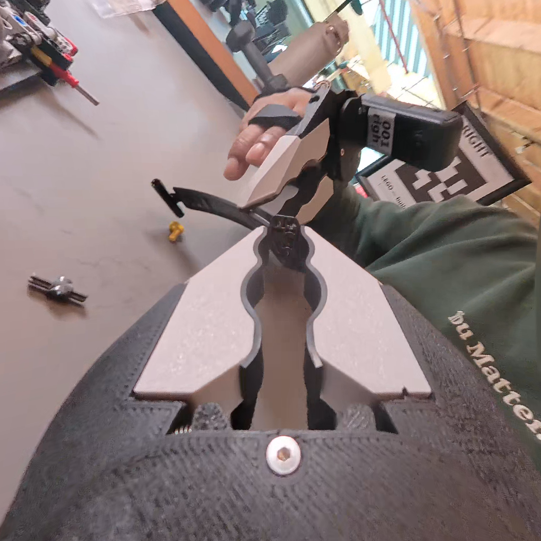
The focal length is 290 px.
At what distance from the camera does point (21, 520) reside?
0.05 metres

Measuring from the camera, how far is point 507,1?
311.2 centimetres

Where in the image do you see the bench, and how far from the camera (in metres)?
(52,172), 0.173 metres

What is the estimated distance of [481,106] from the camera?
4.19m

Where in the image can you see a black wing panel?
(209, 201)

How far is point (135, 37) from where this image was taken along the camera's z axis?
0.39m

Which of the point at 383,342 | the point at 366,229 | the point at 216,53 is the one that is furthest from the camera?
the point at 216,53

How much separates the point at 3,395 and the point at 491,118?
609.1 centimetres

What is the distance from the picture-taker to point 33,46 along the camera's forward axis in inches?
7.04

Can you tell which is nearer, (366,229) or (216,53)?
(366,229)

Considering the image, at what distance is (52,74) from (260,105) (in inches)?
5.92

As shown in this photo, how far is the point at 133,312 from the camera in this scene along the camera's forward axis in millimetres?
170

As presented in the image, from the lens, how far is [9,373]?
11.5cm

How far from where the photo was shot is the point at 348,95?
23.8 centimetres

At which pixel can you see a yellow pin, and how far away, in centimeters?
(175, 231), 22.6 centimeters

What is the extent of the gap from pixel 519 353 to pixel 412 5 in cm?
574.9

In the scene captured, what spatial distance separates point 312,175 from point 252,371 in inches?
8.04

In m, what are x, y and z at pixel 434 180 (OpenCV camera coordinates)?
(0.413, -0.227, 0.694)

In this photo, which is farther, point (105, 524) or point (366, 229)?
point (366, 229)

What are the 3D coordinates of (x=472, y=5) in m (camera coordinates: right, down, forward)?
(2.733, -3.566, 3.590)
